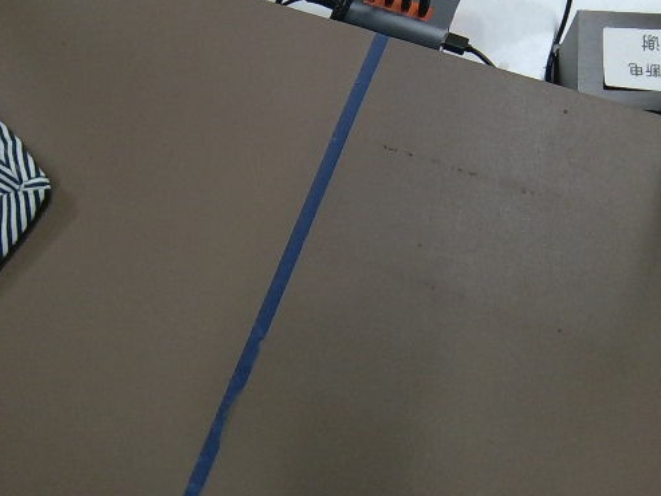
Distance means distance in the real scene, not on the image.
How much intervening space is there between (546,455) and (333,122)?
0.251 meters

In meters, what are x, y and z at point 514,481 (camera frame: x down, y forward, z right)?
(0.137, 0.357, 0.108)

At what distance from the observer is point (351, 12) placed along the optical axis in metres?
0.520

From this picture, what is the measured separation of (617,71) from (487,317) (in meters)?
0.217

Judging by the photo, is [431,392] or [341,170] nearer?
[431,392]

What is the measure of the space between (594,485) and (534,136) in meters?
0.221

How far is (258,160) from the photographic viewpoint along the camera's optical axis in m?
0.422

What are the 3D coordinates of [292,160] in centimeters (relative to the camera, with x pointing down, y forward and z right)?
(-5.9, 42.0, -2.5)

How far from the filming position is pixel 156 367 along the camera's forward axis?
0.392 meters

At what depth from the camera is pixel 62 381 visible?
395 mm

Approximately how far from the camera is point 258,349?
0.389 m

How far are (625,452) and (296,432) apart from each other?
194mm

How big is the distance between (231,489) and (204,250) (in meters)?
0.150

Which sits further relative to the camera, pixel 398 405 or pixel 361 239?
pixel 361 239

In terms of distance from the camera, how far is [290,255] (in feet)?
1.322

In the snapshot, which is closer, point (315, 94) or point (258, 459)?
point (258, 459)

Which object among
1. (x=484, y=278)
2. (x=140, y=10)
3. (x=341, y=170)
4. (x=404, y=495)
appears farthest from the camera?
(x=140, y=10)

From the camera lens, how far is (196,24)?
452 mm

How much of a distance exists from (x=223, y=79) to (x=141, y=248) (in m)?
0.131

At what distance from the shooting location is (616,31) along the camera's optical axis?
1.506 feet

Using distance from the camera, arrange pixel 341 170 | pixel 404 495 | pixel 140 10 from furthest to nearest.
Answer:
pixel 140 10 → pixel 341 170 → pixel 404 495

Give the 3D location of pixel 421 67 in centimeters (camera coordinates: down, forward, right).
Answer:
(-12.4, 42.8, 6.3)

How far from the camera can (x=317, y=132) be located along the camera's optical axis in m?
0.423
